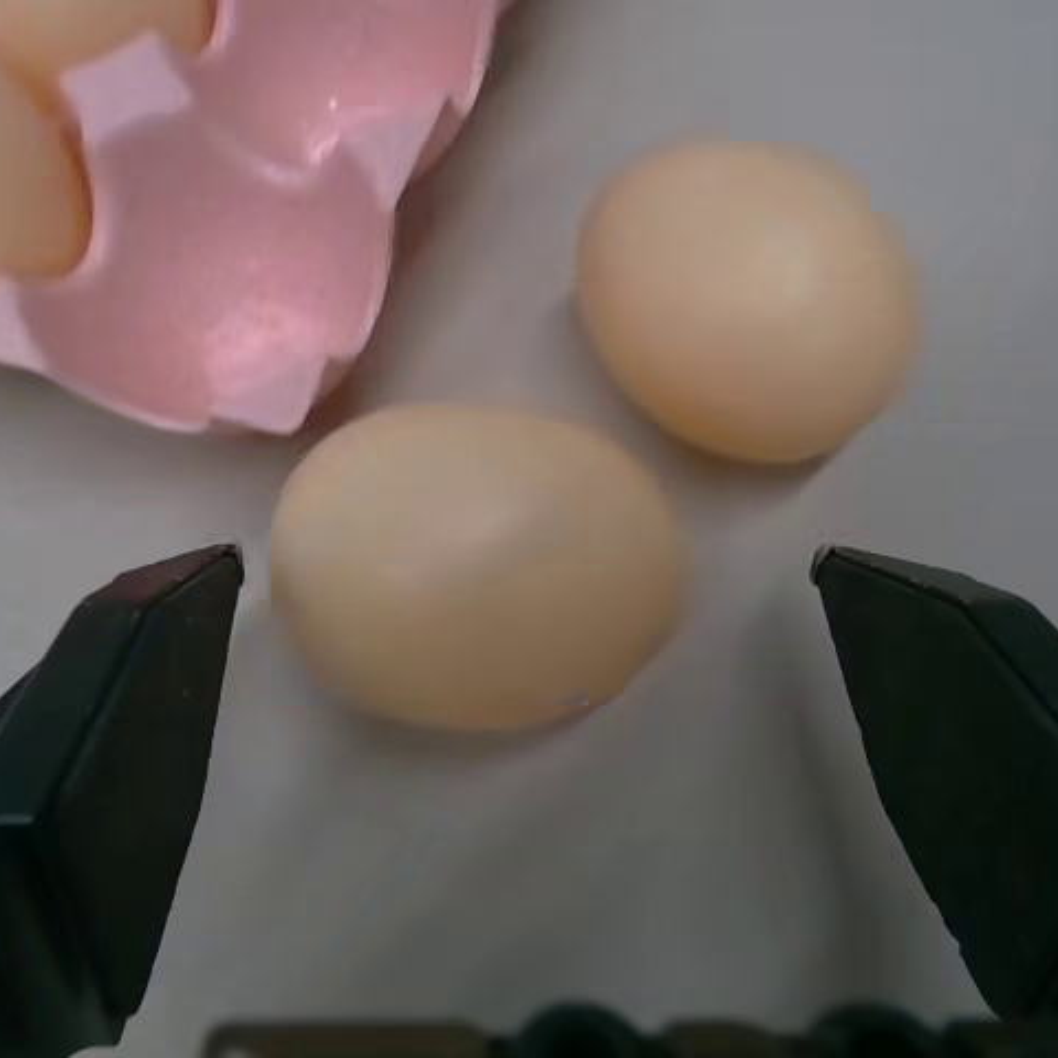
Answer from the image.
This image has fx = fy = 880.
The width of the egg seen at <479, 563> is 45 mm.
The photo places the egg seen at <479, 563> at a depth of 85 mm.
